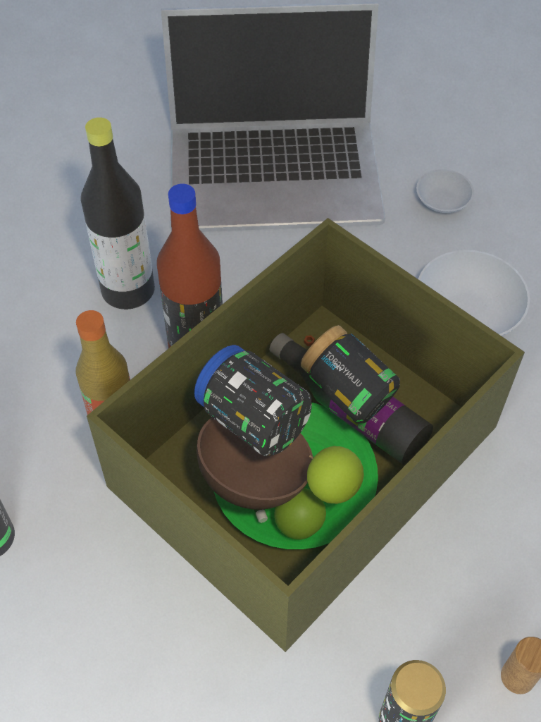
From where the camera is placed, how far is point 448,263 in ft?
4.528

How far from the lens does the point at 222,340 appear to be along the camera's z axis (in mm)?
1203

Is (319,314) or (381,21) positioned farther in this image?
(381,21)

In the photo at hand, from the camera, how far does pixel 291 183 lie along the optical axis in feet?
4.894

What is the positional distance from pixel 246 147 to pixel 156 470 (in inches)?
26.52

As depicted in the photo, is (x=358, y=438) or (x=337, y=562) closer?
(x=337, y=562)

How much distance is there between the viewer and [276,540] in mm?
1153

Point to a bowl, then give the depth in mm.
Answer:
(251, 469), 1161 mm

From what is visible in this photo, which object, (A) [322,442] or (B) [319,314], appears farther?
(B) [319,314]

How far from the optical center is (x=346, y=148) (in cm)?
153.5

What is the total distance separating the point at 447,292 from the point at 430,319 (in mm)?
192

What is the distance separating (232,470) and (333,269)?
0.312 meters

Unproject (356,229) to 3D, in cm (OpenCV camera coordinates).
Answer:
(12.7, -19.4, 145.6)

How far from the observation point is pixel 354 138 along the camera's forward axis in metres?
1.546

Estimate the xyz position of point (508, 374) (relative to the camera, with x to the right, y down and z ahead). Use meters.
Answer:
(0.275, 0.016, 1.134)

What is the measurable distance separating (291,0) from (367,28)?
1.164 feet

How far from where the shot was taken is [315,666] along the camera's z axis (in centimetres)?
109.3

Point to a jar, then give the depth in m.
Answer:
[350,374], 1.123 m

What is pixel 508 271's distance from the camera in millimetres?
1365
